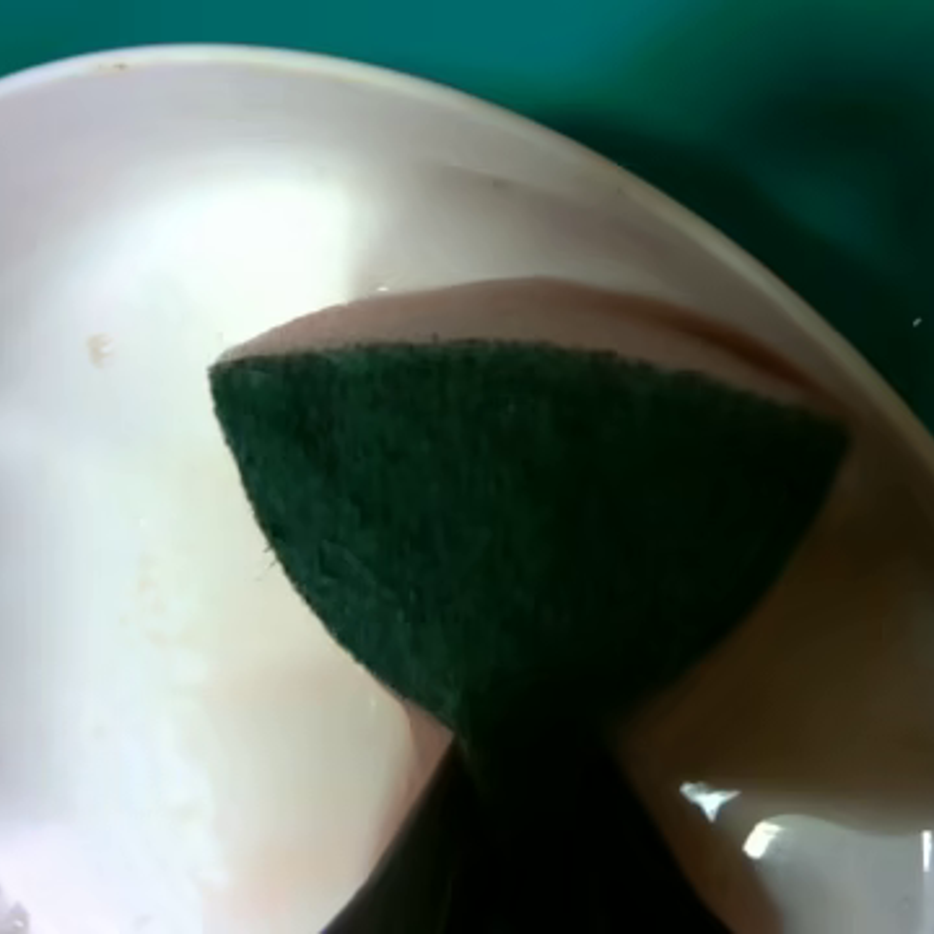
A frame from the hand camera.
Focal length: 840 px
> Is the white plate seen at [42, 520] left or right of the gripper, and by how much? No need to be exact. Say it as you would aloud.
Left: seven centimetres.
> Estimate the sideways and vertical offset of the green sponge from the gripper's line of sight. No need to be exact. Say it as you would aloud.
Left: zero centimetres / up: four centimetres.
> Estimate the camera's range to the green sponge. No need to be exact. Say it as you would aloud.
Eight centimetres.
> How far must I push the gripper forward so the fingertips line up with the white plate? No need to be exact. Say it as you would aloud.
Four centimetres.
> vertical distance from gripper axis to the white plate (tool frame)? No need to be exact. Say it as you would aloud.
Up: one centimetre.
